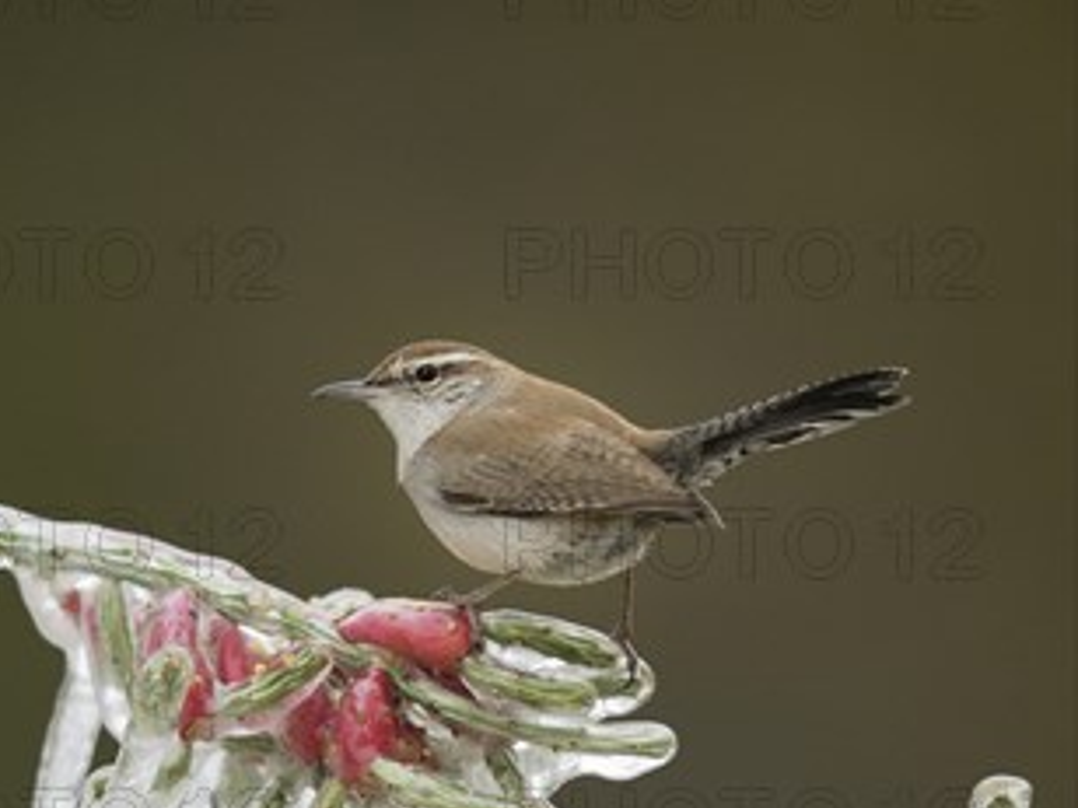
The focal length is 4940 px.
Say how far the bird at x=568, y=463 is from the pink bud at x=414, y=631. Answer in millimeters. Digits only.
192

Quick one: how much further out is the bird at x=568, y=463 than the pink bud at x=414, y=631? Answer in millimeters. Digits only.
184

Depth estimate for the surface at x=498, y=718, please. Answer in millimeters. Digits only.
899

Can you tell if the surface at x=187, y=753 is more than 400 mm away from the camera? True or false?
true

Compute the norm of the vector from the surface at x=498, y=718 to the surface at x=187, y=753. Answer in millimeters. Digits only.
58

